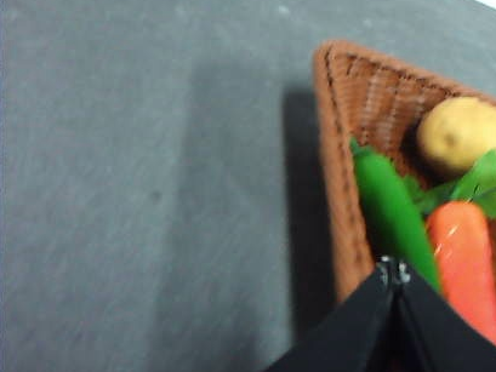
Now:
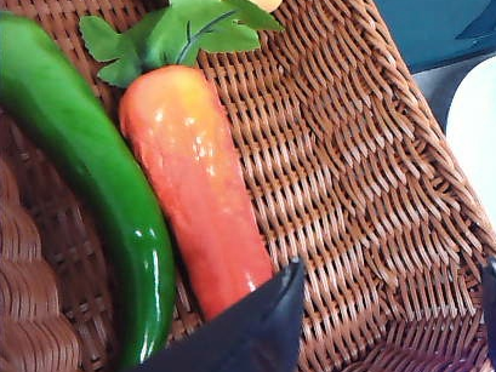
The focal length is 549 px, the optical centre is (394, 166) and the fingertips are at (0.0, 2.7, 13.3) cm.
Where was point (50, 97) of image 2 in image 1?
[393, 197]
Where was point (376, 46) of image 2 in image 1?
out of view
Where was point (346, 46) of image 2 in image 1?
out of view
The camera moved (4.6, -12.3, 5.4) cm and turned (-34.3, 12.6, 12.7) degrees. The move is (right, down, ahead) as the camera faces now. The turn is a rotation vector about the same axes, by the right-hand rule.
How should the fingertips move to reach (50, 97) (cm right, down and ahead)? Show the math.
Same point in image 1: (393, 197)
Lens distortion: small
Corrected for the turn = (393, 197) rotated by (34.3, -12.6, -12.7) degrees = (223, -152)
Shift in y = -152 - 97 = -249 px
Pixels from centre = -152 - 166 = -318 px
Depth = (focal length * move down - pixels from centre * move ahead) / shift = (549 * (-12.3) - (-318) * 5.4) / (-249) = (-6752.7 - (-1717.2)) / (-249) = -5035.5 / (-249) = 20.2 cm
Right of the camera = (x - centre x) * depth / focal length = (50 - 394) * 20.2 / 549 = -12.7 cm
Down from the camera = (y - centre y) * depth / focal length = (97 - 166) * 20.2 / 549 = -2.5 cm
From the fingertips = (right, down, depth) - fingertips = (-12.7, -2.5, 20.2) - (0.0, 2.7, 13.3) = (-12.7, -5.2, 6.9) cm
Is that point where the fingertips would close? no
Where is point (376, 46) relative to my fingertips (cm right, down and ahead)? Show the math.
Same point in image 1: out of view, so can't triangulate
Depth by eye ~ 26.9 cm
Right of the camera = (x - centre x) * depth / focal length = (376 - 394) * 26.9 / 549 = -0.9 cm
Down from the camera = (y - centre y) * depth / focal length = (46 - 166) * 26.9 / 549 = -5.9 cm
From the fingertips = (right, down, depth) - fingertips = (-0.9, -5.9, 26.9) - (0.0, 2.7, 13.3) = (-0.9, -8.6, 13.6) cm
Is that point where the fingertips would close? no
